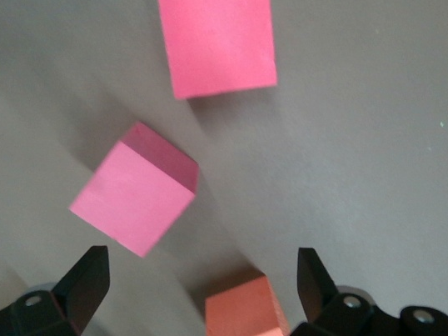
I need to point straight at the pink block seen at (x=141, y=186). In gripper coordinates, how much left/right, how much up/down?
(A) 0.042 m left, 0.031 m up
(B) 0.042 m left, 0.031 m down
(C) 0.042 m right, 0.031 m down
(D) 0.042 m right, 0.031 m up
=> (A)
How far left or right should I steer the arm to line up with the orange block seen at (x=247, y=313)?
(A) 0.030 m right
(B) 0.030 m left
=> (A)
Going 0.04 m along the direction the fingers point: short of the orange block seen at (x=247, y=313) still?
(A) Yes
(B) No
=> (A)
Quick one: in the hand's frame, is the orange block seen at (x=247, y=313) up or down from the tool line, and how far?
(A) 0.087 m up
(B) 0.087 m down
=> (B)
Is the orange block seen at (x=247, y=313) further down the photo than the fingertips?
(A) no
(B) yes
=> (B)
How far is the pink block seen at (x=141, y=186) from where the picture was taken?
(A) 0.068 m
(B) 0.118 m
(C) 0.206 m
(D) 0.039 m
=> (C)
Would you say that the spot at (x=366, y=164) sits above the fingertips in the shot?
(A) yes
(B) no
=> (A)
